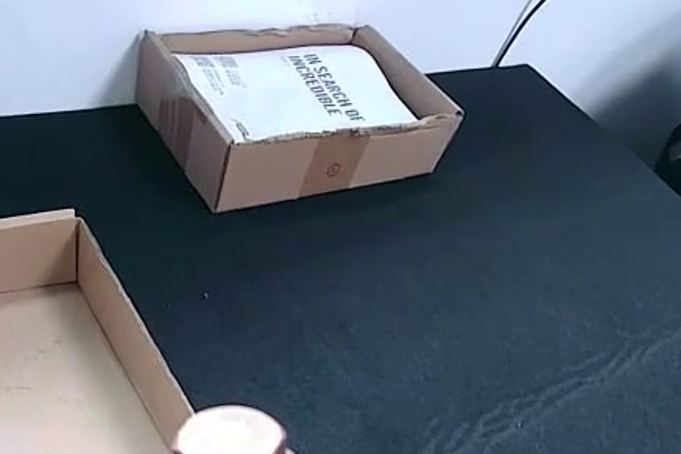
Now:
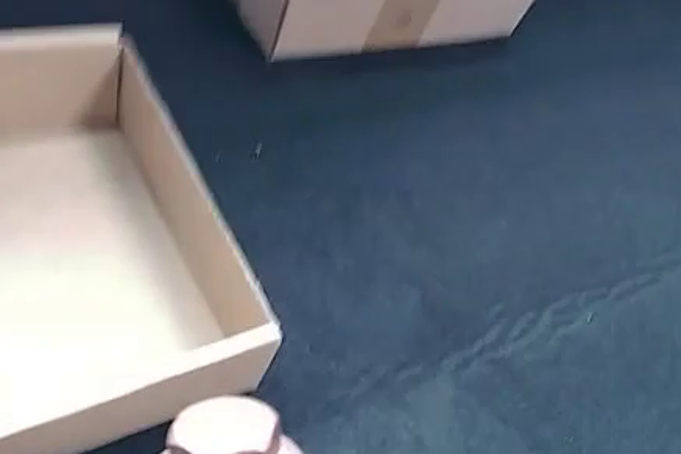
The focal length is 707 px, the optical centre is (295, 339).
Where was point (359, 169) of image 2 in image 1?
[299, 304]
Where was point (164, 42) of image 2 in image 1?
[119, 205]
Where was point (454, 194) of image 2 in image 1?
[387, 319]
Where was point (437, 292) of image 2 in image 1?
[375, 412]
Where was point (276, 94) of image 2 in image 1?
[221, 242]
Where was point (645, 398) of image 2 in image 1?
out of view
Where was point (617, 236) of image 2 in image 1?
[541, 345]
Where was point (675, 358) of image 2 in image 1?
out of view
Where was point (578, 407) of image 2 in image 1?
out of view
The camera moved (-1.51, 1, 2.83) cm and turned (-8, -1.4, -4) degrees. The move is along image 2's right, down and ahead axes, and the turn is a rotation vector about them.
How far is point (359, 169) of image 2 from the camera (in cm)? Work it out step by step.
In image 1: (299, 304)
Lens distortion: small
Without the rotation = (299, 304) rotated by (8, 1.4, 4) degrees = (322, 205)
Parallax in x = 322 - 359 = -37 px
Pixels from centre = 322 - 295 = 27 px
Depth = (focal length × move right - pixels from centre × move ahead) / parallax = (707 × (-1.51) - 27 × 2.83) / (-37) = (-1067.57 - 76.41) / (-37) = -1143.98 / (-37) = 30.9 cm
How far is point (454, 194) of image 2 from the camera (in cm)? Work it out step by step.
In image 1: (387, 319)
Lens distortion: small
Without the rotation = (387, 319) rotated by (8, 1.4, 4) degrees = (411, 226)
Parallax in x = 411 - 454 = -43 px
Pixels from centre = 411 - 295 = 116 px
Depth = (focal length × move right - pixels from centre × move ahead) / parallax = (707 × (-1.51) - 116 × 2.83) / (-43) = (-1067.57 - 328.28) / (-43) = -1395.85 / (-43) = 32.5 cm
